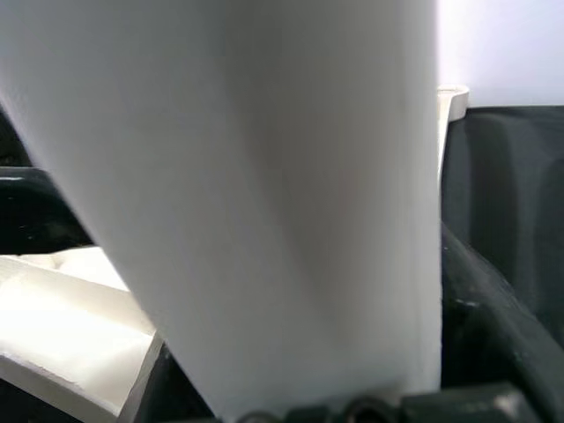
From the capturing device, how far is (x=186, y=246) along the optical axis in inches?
2.01

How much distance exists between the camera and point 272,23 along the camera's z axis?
0.038 metres

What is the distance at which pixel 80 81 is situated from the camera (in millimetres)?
41

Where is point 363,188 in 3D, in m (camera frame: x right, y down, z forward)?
(0.011, -0.003, 0.049)

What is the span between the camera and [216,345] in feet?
0.197

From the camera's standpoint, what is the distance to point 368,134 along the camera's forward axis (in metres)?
0.047

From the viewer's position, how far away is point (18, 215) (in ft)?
0.308

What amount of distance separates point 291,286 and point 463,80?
0.554 m

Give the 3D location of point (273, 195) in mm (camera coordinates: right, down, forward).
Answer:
(-1, -2, 47)

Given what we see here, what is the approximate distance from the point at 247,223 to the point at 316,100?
0.061ft

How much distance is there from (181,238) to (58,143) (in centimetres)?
2.0

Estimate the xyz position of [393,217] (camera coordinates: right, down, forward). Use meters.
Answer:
(0.016, 0.002, 0.053)

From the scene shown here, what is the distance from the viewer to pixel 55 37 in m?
0.038

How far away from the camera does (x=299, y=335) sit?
0.058 metres

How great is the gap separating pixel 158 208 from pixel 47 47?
0.072 feet

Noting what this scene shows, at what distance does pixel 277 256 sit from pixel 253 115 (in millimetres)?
20

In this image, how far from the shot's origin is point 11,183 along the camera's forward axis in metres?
0.091
